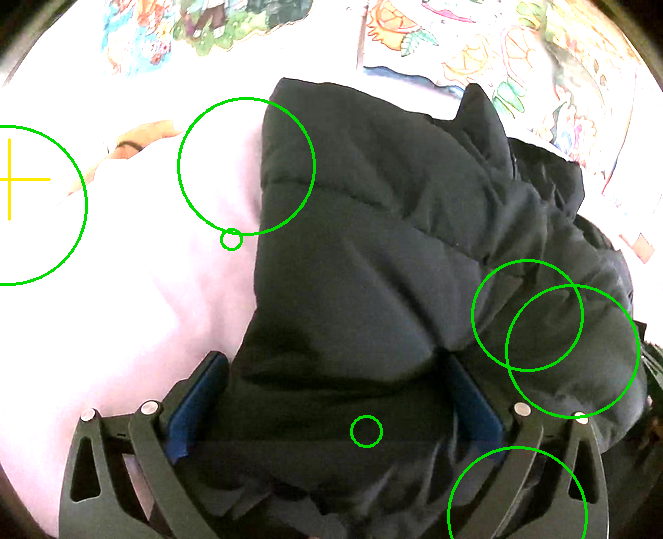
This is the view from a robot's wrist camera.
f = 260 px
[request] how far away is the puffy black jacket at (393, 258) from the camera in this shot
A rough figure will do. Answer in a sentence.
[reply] The z-distance from the camera to the puffy black jacket at (393, 258) is 101 mm.
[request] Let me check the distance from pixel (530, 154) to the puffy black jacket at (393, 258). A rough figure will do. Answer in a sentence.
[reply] The distance of pixel (530, 154) from the puffy black jacket at (393, 258) is about 303 mm.
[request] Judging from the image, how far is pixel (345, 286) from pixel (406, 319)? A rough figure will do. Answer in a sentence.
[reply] The real-world distance between pixel (345, 286) and pixel (406, 319) is approximately 30 mm.
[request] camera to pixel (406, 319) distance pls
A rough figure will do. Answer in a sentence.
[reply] Pixel (406, 319) is at a depth of 100 mm.
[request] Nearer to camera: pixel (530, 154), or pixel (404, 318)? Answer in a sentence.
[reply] Comparing pixel (530, 154) with pixel (404, 318), the nearer to the camera is pixel (404, 318).
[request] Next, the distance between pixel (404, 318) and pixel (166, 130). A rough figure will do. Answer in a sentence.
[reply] Measured in 3D, the distance from pixel (404, 318) to pixel (166, 130) is 438 mm.
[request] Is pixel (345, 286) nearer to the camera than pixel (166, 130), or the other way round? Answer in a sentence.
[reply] Depth-wise, of pixel (166, 130) and pixel (345, 286), the nearer is pixel (345, 286).
